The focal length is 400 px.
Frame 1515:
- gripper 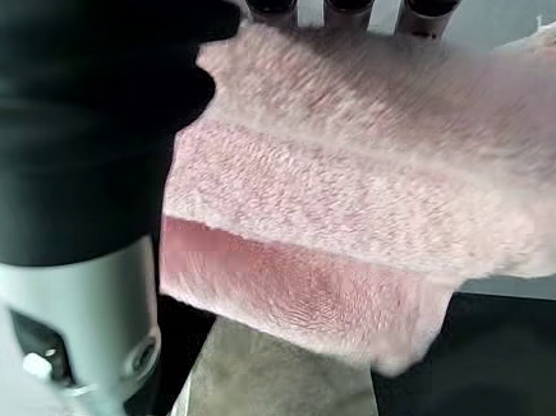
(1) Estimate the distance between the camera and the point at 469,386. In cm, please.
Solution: about 36.8 cm
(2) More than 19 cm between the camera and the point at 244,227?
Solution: no
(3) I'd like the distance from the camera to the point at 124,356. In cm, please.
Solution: about 8.0 cm
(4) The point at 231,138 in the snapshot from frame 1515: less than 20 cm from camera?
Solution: yes
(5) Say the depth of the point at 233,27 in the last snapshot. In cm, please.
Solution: about 7.0 cm
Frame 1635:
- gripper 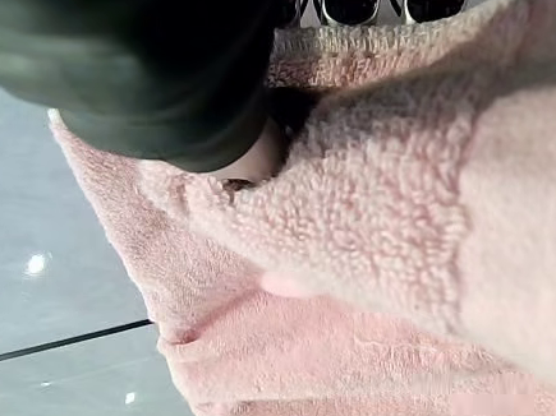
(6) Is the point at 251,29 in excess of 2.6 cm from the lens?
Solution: yes
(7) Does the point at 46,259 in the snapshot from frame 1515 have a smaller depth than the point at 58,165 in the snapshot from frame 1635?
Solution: yes
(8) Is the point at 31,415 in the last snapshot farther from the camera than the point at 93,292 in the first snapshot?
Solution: yes
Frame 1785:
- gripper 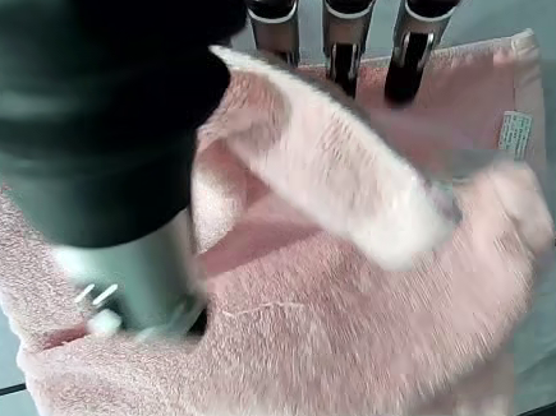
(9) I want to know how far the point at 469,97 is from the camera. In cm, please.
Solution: about 28.1 cm
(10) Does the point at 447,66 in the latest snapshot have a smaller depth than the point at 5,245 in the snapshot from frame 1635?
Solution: yes
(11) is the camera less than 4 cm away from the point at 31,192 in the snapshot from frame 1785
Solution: no
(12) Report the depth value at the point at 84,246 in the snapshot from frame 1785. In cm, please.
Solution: about 8.3 cm
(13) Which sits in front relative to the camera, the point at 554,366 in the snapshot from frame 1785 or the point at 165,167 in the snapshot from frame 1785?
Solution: the point at 165,167 in the snapshot from frame 1785
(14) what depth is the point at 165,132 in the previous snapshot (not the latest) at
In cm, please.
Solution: about 6.7 cm
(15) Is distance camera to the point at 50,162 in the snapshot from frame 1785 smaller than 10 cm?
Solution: yes
